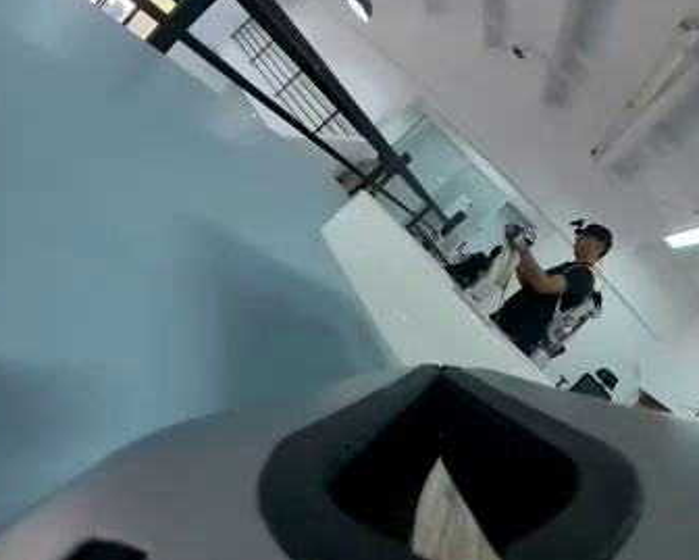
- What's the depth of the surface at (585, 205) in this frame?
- It's about 3.52m away.
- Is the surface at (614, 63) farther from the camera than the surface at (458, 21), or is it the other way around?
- The surface at (458, 21), it's more distant.
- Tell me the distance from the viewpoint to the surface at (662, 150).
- The camera is 2.20m from the surface at (662, 150).
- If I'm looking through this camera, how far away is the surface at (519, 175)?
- It's about 3.96m away.
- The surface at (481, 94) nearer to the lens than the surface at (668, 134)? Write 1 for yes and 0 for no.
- 0
